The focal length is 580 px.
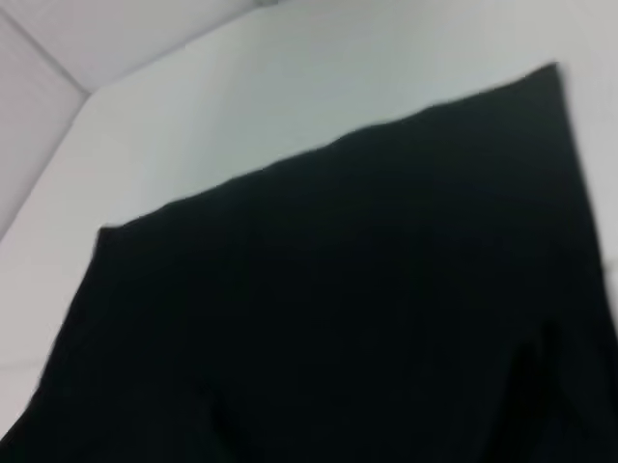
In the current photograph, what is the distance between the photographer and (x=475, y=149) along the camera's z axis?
1.452 ft

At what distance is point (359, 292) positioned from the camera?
0.417 meters

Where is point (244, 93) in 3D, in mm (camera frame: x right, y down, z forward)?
(-88, -176, 732)

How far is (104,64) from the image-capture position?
101.6cm

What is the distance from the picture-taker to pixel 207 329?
486 mm

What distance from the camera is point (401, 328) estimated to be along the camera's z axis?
37.8 centimetres

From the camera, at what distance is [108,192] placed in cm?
77.0

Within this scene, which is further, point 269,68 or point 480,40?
point 269,68

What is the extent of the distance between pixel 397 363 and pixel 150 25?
783mm

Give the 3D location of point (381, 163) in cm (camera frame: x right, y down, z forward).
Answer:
(5.7, -5.9, 49.3)

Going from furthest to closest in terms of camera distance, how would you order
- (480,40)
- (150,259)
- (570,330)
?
(150,259) → (480,40) → (570,330)

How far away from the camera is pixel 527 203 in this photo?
38.4cm

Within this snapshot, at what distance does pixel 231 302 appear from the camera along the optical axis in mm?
492

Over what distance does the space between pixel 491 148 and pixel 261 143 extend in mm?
276

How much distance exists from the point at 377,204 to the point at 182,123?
1.318ft

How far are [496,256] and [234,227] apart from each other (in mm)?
269

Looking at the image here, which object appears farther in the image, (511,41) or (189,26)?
(189,26)

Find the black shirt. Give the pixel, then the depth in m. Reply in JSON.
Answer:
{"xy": [338, 309], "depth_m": 0.418}
